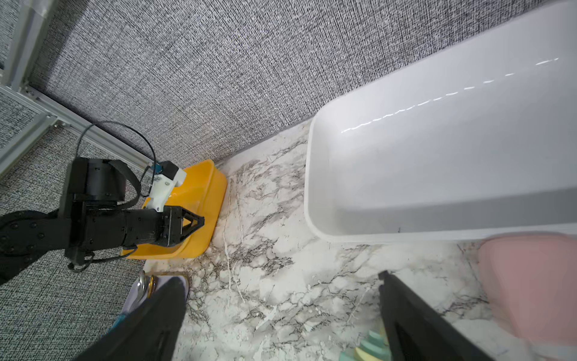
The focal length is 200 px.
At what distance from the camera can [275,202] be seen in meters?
0.45

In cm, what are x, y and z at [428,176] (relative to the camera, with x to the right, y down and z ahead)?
(21.0, 0.2, 28.7)

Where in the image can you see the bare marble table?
(265,219)

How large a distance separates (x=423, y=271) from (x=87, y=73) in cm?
81.5

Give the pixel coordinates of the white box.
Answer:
[312,188]

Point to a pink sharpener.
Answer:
(530, 282)

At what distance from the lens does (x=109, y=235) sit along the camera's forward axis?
11.60 inches

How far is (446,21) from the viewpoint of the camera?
0.37 metres

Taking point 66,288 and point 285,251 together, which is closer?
point 285,251

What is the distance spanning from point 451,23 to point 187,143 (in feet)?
2.39

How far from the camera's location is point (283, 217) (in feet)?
1.36

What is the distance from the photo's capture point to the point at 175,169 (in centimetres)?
39.4

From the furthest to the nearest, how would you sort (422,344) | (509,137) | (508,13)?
(508,13)
(509,137)
(422,344)

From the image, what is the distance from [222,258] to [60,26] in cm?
59.3

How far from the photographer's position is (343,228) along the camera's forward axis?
0.33 metres

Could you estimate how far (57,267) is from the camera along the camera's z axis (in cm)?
54.4

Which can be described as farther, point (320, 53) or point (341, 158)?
point (320, 53)

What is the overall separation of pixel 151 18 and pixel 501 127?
0.63 m

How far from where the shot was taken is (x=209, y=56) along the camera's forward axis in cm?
46.4

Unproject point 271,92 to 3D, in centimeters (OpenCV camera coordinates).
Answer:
(-2.4, -19.8, 51.5)
